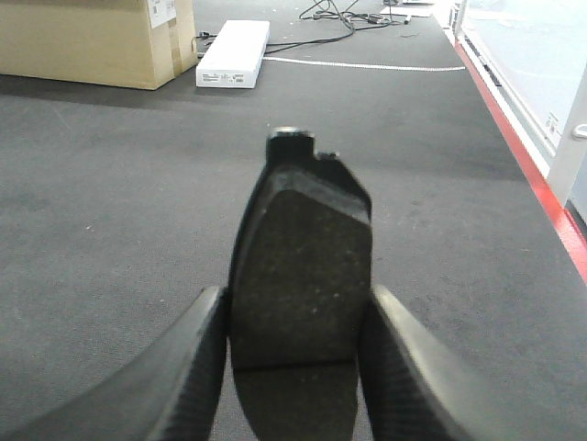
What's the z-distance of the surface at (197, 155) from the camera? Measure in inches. 30.4 inches.
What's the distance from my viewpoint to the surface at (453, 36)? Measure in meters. 1.612 meters.
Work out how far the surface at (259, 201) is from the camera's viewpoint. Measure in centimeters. 11.4 centimeters.
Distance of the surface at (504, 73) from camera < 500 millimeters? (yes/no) No.
